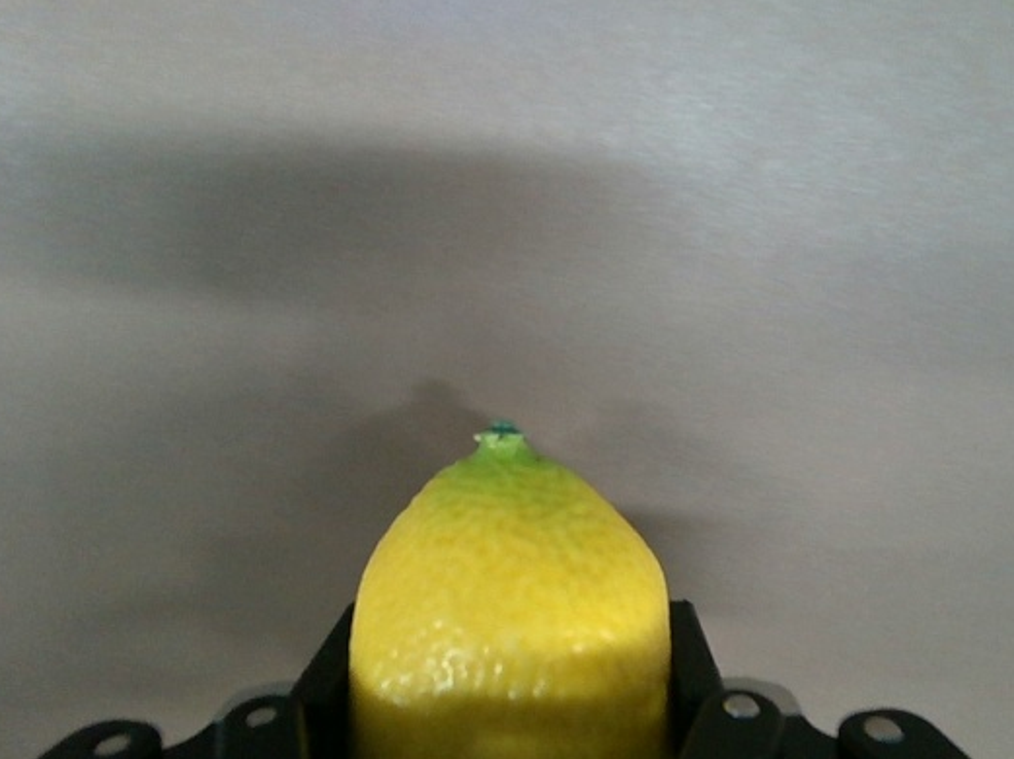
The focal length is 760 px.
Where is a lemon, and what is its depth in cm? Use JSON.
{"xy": [512, 627], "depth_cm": 11.5}
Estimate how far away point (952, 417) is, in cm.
17.6
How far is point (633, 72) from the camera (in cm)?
15.6
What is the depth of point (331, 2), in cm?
15.2
